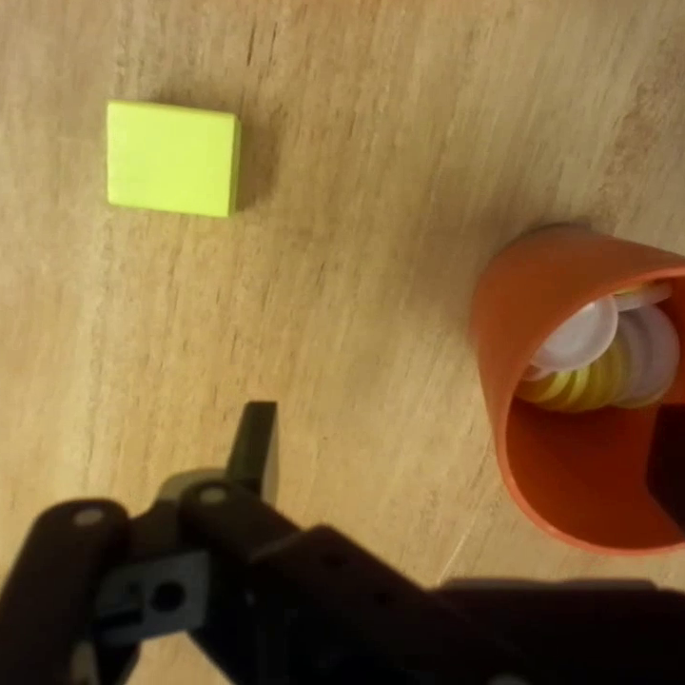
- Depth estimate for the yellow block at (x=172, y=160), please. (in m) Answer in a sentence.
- The distance between the lens and the yellow block at (x=172, y=160) is 0.19 m.
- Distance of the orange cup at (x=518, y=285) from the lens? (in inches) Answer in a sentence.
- Looking through the camera, the orange cup at (x=518, y=285) is about 8 in away.
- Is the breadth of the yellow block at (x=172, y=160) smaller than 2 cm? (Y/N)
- N.
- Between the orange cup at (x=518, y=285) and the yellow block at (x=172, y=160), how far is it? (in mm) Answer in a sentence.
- The straight-line distance between the yellow block at (x=172, y=160) and the orange cup at (x=518, y=285) is 101 mm.
